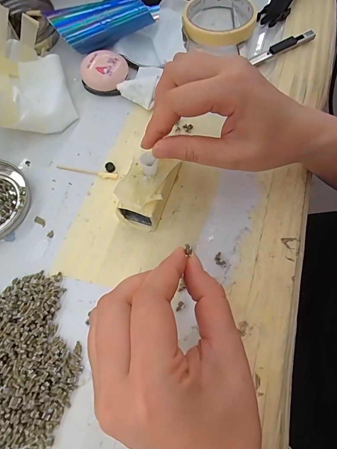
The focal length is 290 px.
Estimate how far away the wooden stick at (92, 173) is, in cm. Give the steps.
Opposite edges: (57, 168), (118, 175)
Physical size ≈ 5.7 cm
Apparent size = √((118 − 57)² + (175 − 168)²) = 61 px
Depth = focal length × physical size / apparent size = 290 × 5.7 / 61 = 27.1 cm
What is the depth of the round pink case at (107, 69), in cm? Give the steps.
Opposite edges: (80, 71), (128, 71)
Physical size ≈ 5.2 cm
Apparent size = 128 − 80 = 48 px
Depth = focal length × physical size / apparent size = 290 × 5.2 / 48 = 31.4 cm
